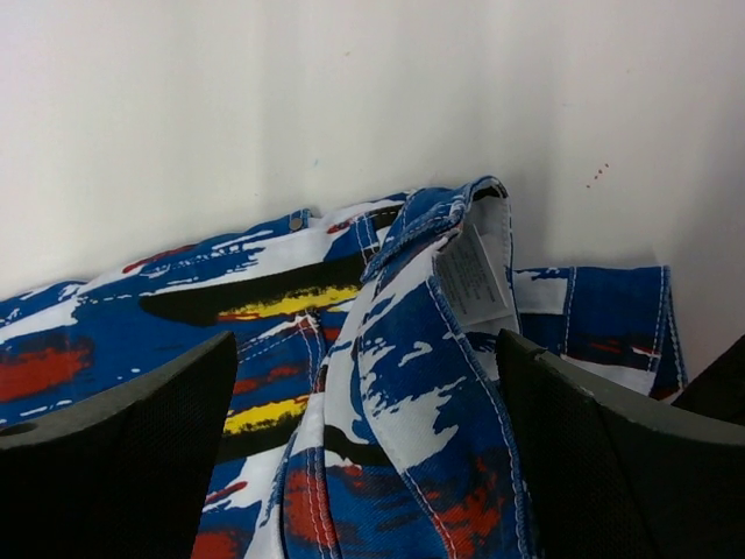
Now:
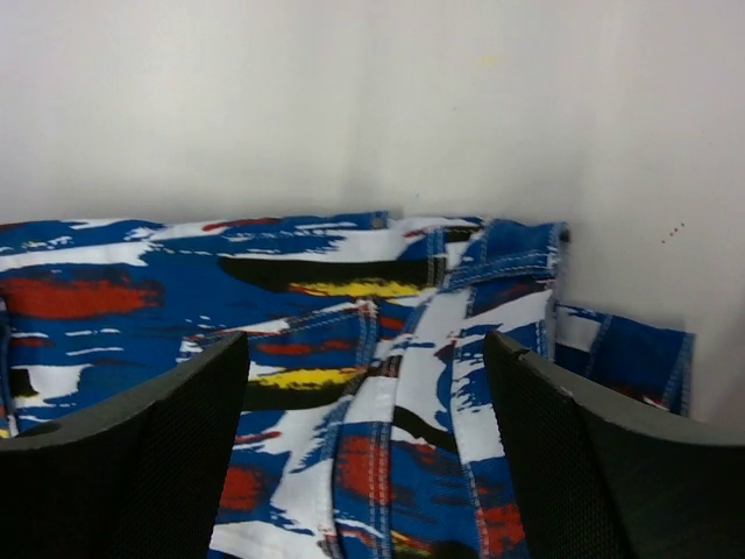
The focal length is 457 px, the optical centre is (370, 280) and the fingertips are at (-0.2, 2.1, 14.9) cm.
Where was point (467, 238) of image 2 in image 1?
[394, 218]
